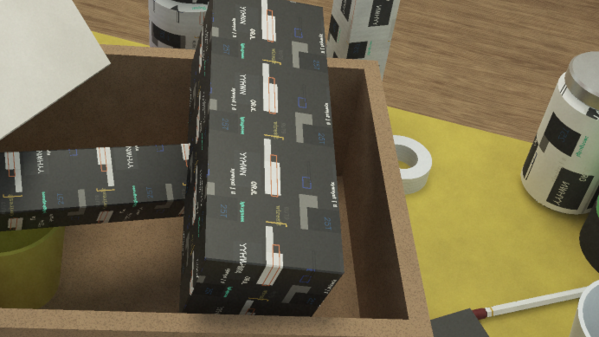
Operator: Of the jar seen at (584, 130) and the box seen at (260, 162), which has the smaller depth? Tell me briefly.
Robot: That would be the box.
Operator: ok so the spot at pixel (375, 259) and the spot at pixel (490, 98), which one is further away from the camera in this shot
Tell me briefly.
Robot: The spot at pixel (490, 98).
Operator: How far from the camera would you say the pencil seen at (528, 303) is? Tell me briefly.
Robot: Around 61.0 cm.
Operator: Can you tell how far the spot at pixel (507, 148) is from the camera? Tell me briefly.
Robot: Its depth is about 75.5 cm.
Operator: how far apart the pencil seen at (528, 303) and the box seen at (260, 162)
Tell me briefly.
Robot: That's roughly 27.7 cm.
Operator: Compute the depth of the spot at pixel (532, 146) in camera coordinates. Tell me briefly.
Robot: Looks like 69.5 cm.
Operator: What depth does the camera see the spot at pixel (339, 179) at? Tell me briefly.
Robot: 69.4 cm or so.
